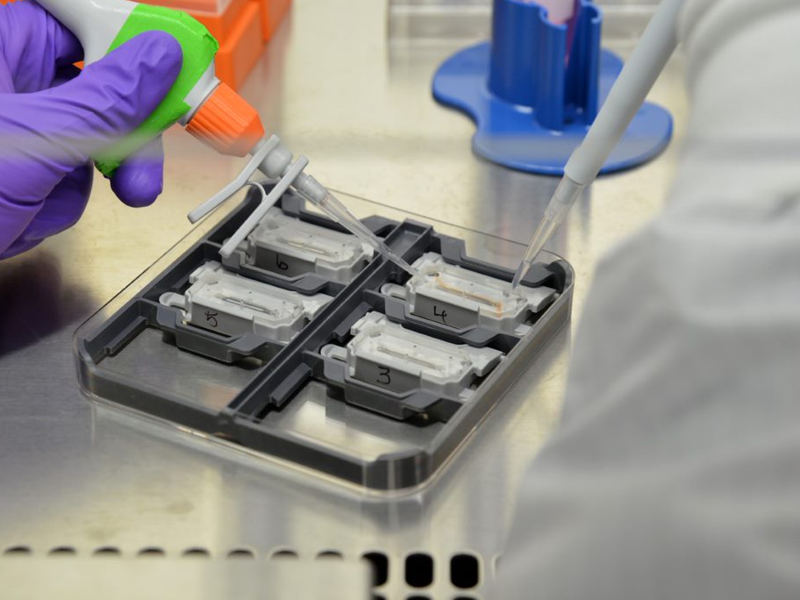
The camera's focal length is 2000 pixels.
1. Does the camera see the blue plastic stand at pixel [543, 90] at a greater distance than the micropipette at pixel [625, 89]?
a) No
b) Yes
b) Yes
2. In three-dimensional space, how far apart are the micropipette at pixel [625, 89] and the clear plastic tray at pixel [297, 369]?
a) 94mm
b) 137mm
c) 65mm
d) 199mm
b) 137mm
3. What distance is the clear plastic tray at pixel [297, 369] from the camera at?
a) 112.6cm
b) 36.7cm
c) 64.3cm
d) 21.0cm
c) 64.3cm
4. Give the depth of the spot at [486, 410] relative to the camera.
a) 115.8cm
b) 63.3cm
b) 63.3cm
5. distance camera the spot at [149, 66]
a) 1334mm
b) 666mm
b) 666mm
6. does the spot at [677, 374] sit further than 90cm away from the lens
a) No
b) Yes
a) No
